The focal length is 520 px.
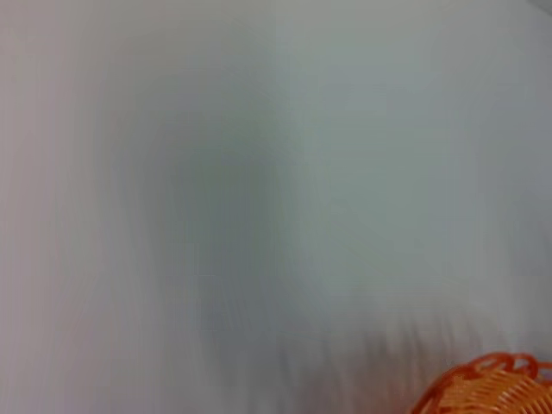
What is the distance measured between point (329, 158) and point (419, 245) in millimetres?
77

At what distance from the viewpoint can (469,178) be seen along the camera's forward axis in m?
0.367

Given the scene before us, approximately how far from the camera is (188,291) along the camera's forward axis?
20.4cm

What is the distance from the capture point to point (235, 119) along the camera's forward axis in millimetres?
248

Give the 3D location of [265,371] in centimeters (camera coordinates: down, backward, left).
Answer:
(6.6, -21.4, 0.2)

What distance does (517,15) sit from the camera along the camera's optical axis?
0.527 metres

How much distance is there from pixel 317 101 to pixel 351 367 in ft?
0.464

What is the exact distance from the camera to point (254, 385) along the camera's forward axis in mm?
209

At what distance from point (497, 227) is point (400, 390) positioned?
164 mm

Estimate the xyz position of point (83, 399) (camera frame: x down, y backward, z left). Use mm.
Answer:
(61, -169, 59)

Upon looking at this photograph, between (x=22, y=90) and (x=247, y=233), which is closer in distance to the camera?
(x=22, y=90)

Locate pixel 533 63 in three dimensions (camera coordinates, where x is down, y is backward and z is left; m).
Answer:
(-0.142, -0.514, -0.255)

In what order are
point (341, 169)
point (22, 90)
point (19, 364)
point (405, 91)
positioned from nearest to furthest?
1. point (19, 364)
2. point (22, 90)
3. point (341, 169)
4. point (405, 91)

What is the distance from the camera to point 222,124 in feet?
0.794

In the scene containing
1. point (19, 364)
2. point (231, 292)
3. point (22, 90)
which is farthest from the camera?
point (231, 292)

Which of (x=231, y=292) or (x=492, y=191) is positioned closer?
(x=231, y=292)

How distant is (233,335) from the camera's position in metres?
0.210

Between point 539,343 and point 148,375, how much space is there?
0.921 feet

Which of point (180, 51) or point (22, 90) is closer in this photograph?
point (22, 90)

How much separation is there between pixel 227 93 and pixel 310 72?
65 millimetres

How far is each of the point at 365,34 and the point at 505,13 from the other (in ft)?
0.806

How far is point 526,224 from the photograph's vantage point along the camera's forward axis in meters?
0.397

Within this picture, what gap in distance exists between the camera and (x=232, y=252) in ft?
0.732
